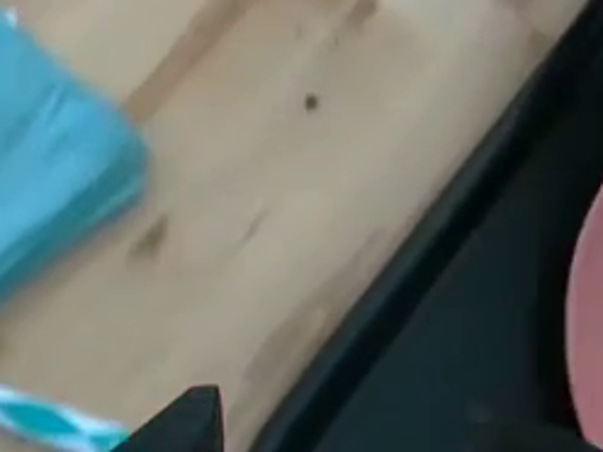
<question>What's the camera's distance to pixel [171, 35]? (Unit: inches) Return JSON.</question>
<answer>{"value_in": 13.6}</answer>
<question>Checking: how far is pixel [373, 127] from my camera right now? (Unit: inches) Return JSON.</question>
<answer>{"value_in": 13.8}</answer>
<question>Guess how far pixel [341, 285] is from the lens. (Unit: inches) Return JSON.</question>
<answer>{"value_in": 12.7}</answer>
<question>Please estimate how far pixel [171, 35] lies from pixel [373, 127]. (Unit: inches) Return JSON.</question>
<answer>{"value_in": 3.8}</answer>
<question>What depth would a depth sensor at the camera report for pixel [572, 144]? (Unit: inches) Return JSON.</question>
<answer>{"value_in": 14.4}</answer>
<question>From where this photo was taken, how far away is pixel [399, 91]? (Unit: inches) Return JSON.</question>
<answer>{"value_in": 14.1}</answer>
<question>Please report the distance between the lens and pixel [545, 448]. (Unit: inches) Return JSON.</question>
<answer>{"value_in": 3.3}</answer>
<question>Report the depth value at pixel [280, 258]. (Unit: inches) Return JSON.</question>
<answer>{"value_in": 12.6}</answer>
